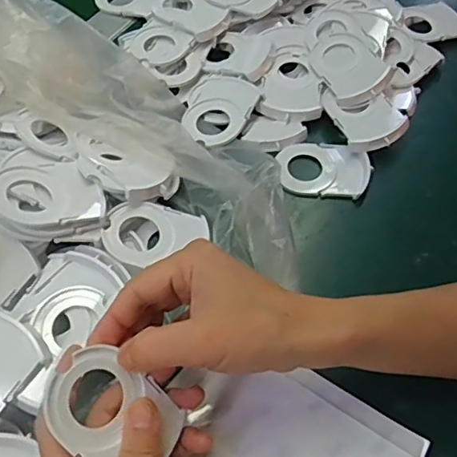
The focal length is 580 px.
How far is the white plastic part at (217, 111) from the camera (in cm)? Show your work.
Opposite edges: (239, 77), (204, 145)
Actual size ≈ 6.8 cm
Size in the image = √((239 − 204)² + (145 − 77)²) = 76 px
Depth = focal length × actual size ÷ size in the image = 580 × 6.8 ÷ 76 = 51.9 cm
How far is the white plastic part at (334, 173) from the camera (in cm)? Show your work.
Opposite edges: (275, 158), (372, 167)
Actual size ≈ 8.4 cm
Size in the image = √((372 − 275)² + (167 − 158)²) = 97 px
Depth = focal length × actual size ÷ size in the image = 580 × 8.4 ÷ 97 = 50.2 cm
